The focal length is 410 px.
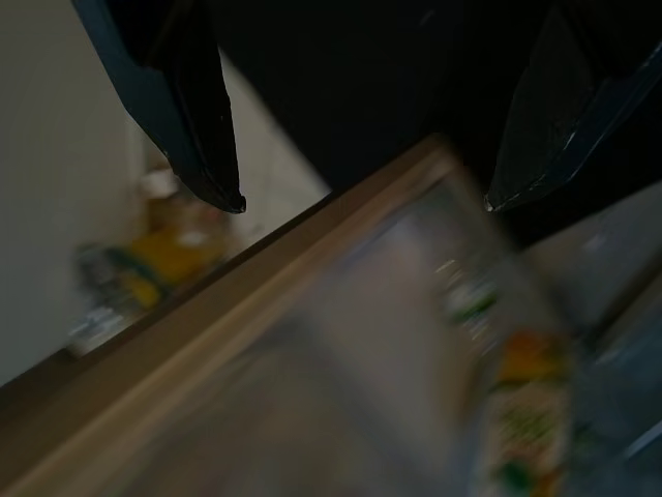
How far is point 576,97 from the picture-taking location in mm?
71

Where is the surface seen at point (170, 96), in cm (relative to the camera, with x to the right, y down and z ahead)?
(-2.7, -2.6, 6.8)

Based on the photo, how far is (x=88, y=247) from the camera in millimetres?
914

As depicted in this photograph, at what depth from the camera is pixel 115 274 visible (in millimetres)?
897

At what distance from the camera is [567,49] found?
0.073 meters

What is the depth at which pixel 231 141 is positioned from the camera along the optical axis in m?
0.092

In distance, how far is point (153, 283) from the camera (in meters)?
0.916

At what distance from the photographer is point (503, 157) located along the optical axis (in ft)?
0.352

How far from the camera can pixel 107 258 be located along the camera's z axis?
0.907 meters

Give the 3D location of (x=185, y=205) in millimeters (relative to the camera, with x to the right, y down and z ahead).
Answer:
(-354, -119, 986)

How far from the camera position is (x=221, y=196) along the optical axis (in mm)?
94

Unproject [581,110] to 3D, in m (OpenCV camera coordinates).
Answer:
(0.043, -0.025, 0.070)

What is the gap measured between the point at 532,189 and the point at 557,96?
0.86 inches
